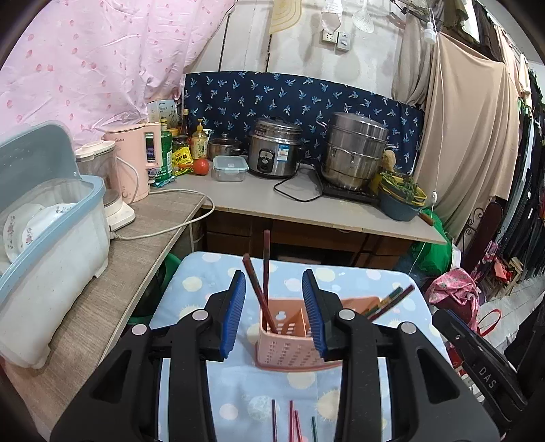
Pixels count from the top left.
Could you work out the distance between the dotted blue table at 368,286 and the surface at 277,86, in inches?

40.6 inches

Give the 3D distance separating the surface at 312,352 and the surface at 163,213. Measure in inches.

20.7 inches

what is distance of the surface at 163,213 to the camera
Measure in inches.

21.8 inches

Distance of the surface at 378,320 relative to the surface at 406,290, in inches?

10.5 inches

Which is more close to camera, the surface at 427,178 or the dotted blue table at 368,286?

the dotted blue table at 368,286

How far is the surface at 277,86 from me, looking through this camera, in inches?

37.9 inches

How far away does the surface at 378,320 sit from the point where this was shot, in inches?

15.9 inches

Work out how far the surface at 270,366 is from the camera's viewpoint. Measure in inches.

11.6 inches

